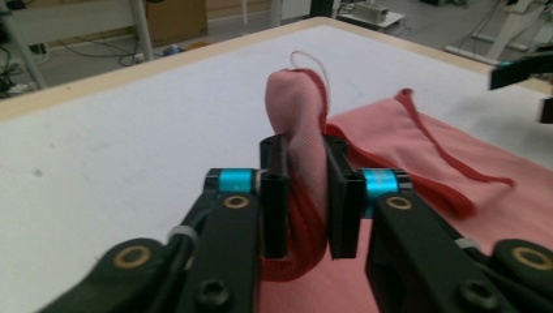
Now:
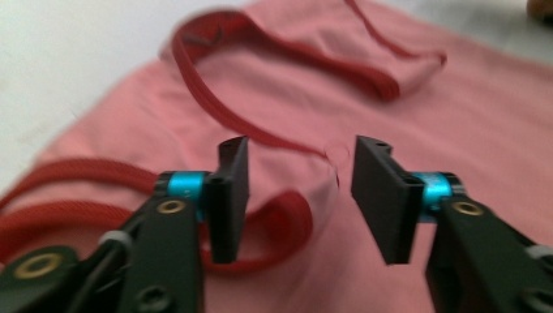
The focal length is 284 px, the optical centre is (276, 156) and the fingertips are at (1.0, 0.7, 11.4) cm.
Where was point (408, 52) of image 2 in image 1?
[476, 173]
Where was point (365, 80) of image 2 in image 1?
[440, 196]
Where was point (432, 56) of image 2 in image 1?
[502, 180]
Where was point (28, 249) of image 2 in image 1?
out of view
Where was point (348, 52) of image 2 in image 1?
[421, 169]
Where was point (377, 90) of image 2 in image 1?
[451, 207]
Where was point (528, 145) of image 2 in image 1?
out of view
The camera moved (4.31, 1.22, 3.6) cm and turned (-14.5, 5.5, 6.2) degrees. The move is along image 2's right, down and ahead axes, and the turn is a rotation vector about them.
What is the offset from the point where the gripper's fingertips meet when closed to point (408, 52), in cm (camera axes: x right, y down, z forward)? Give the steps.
Same point in image 1: (476, 173)
Lens distortion: small
Without the rotation = (476, 173) rotated by (14.5, -5.5, -6.2) degrees = (439, 82)
Parallax in x = 439 - 408 = 31 px
Pixels from centre = 439 - 276 = 163 px
Depth = (focal length * move right - pixels from centre * move ahead) / parallax = (284 * 4.31 - 163 * 3.6) / 31 = (1224.04 - 586.8) / 31 = 637.24 / 31 = 20.6 cm
Right of the camera = (x - centre x) * depth / focal length = (408 - 276) * 20.6 / 284 = 9.6 cm
Down from the camera = (y - centre y) * depth / focal length = (52 - 156) * 20.6 / 284 = -7.5 cm
Offset = (right, down, depth) - fingertips = (9.6, -7.5, 20.6) - (1.0, 0.7, 11.4) = (8.6, -8.2, 9.2) cm
Between the fingers? no
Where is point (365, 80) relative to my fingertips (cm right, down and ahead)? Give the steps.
Same point in image 1: (440, 196)
Lens distortion: small
Without the rotation = (440, 196) rotated by (14.5, -5.5, -6.2) degrees = (405, 108)
Parallax in x = 405 - 365 = 40 px
Pixels from centre = 405 - 276 = 129 px
Depth = (focal length * move right - pixels from centre * move ahead) / parallax = (284 * 4.31 - 129 * 3.6) / 40 = (1224.04 - 464.4) / 40 = 759.64 / 40 = 19.0 cm
Right of the camera = (x - centre x) * depth / focal length = (365 - 276) * 19.0 / 284 = 6.0 cm
Down from the camera = (y - centre y) * depth / focal length = (80 - 156) * 19.0 / 284 = -5.1 cm
Offset = (right, down, depth) - fingertips = (6.0, -5.1, 19.0) - (1.0, 0.7, 11.4) = (5.0, -5.8, 7.6) cm
Between the fingers? no
